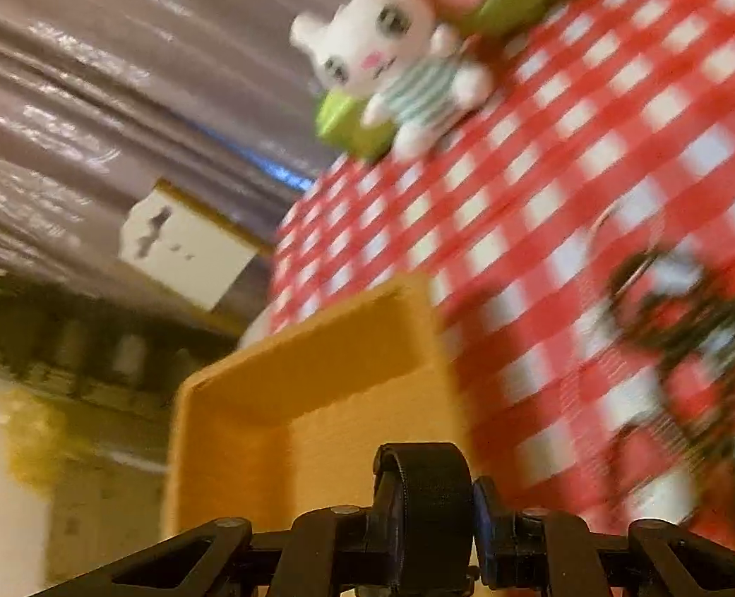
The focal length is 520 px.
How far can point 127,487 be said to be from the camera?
147.3cm

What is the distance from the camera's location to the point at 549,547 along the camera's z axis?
0.242 ft

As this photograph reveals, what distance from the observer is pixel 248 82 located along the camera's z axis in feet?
4.83

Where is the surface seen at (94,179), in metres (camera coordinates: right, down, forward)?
(-0.972, -0.440, 1.669)

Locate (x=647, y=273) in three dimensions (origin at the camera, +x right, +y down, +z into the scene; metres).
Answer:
(0.149, -0.017, 0.255)

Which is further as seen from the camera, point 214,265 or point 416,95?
point 214,265

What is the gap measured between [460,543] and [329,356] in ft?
0.91

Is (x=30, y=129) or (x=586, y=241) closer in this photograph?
(x=586, y=241)

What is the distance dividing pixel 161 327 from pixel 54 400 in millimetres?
646

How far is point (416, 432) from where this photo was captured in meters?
0.34

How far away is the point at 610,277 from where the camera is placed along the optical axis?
0.28 metres

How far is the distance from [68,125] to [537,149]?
1643 millimetres

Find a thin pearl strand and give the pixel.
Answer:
[587,279]

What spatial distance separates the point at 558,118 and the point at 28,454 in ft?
6.26

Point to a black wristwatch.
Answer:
(425, 495)

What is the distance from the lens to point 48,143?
5.006 feet

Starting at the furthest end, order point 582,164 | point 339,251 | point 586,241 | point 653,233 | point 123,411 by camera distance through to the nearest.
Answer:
1. point 123,411
2. point 339,251
3. point 582,164
4. point 586,241
5. point 653,233

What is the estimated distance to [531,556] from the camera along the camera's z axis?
7.9cm

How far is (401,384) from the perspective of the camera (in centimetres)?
37.4
